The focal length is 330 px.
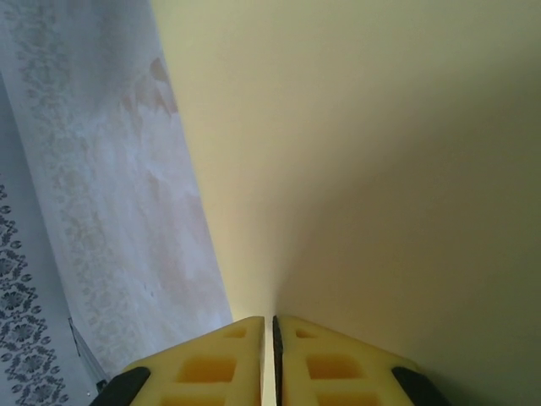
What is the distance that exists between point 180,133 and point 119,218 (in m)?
0.107

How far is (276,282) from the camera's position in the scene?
91 millimetres

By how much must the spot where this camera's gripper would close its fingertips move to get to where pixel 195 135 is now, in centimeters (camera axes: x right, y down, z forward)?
(-2.5, -5.8, 1.4)

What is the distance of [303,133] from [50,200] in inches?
17.48

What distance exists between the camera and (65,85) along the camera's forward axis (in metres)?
0.220

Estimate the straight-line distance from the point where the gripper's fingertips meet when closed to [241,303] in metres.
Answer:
0.020

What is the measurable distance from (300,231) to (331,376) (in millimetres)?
33

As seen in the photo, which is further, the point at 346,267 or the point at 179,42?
the point at 179,42

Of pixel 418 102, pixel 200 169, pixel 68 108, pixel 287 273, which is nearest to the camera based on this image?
pixel 418 102

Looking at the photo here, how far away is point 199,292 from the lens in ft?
0.450

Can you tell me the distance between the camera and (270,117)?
7.8 cm

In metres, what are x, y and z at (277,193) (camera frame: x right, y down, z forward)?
(0.002, -0.003, 0.083)

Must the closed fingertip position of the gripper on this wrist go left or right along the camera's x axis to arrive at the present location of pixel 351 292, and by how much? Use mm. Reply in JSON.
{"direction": "right", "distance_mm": 17}

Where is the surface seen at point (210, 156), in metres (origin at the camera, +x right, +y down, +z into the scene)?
(-0.019, -0.016, 0.103)

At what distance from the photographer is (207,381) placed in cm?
7.1

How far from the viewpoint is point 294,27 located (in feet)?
0.218

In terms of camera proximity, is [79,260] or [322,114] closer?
[322,114]

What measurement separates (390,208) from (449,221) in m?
0.010

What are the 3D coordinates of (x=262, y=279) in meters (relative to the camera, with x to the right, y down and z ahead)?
(-0.002, 0.021, 0.096)

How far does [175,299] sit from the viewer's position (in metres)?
0.160

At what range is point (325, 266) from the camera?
0.076 metres

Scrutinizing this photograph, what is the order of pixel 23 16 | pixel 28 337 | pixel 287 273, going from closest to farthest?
1. pixel 287 273
2. pixel 23 16
3. pixel 28 337

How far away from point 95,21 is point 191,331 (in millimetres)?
150

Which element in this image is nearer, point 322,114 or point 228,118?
point 322,114

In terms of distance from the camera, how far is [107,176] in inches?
7.69

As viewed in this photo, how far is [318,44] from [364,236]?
0.038 m

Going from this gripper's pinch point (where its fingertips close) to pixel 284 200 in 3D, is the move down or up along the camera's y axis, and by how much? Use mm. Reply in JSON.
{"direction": "up", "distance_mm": 37}
